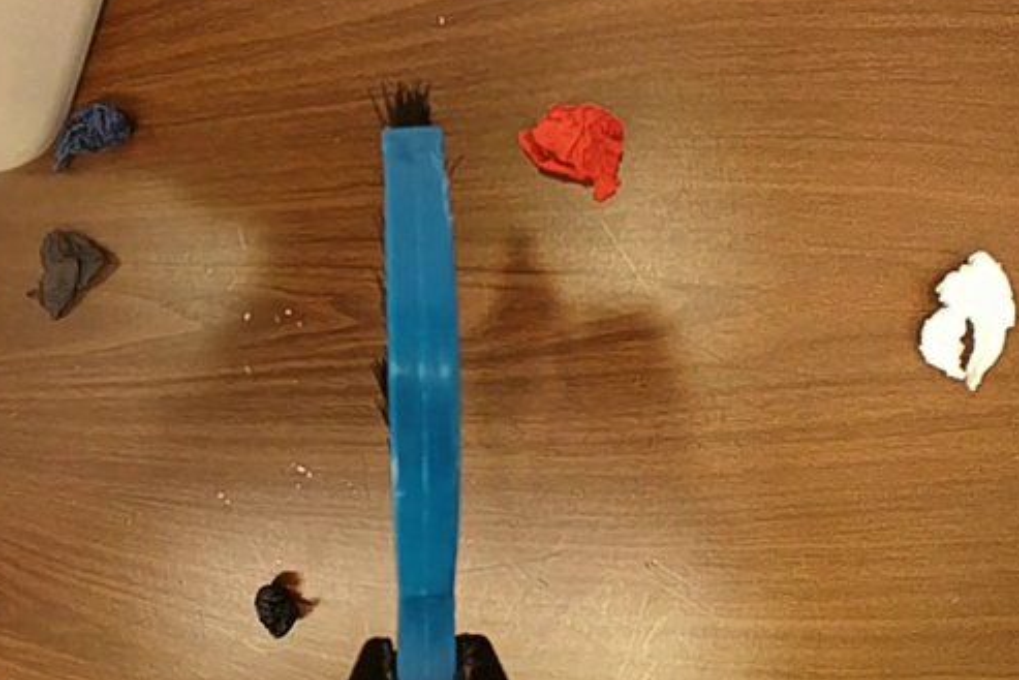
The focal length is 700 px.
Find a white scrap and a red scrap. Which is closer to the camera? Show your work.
White scrap: pixel (974, 294), depth ≈ 21.6 cm
Red scrap: pixel (575, 145), depth ≈ 25.3 cm
Depths: 21.6 < 25.3
Closer: white scrap
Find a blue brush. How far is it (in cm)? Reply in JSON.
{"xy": [418, 222], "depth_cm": 8.3}
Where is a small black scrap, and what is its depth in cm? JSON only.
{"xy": [282, 604], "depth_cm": 30.7}
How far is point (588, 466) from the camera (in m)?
0.28
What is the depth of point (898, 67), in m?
0.24
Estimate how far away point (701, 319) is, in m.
0.26
